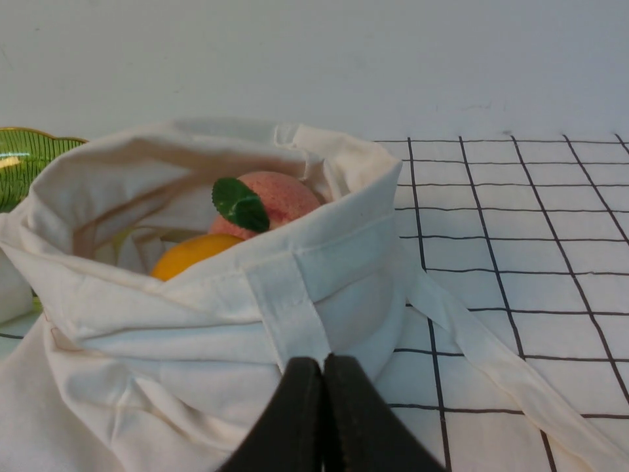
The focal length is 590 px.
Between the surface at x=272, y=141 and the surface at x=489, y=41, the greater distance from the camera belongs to the surface at x=489, y=41.
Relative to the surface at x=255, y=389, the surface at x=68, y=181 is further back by 6 cm.
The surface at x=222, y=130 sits 37 cm from the camera.
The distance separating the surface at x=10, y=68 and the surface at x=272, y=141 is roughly 31 cm.
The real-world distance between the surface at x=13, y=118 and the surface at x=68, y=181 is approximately 31 cm.
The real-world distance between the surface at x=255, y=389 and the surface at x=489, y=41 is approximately 40 cm.
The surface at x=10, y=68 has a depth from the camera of 54 cm.
